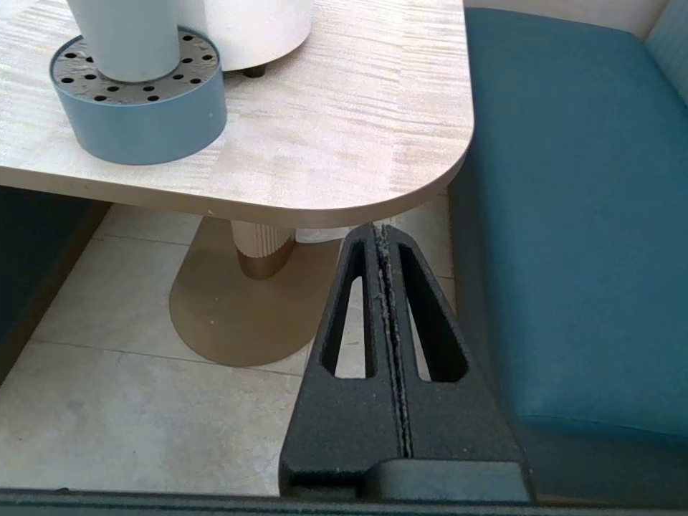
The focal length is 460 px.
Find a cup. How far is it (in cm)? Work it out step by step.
Position in the image: (122, 36)
Edge pixels: (86, 41), (178, 41)
Apparent size = 178 - 86 = 92 px
Real size ≈ 6.0 cm
Depth = focal length * real size / apparent size = 460 * 6.0 / 92 = 30.0 cm
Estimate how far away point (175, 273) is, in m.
1.179
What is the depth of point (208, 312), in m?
1.121
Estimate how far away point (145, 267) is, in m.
1.184
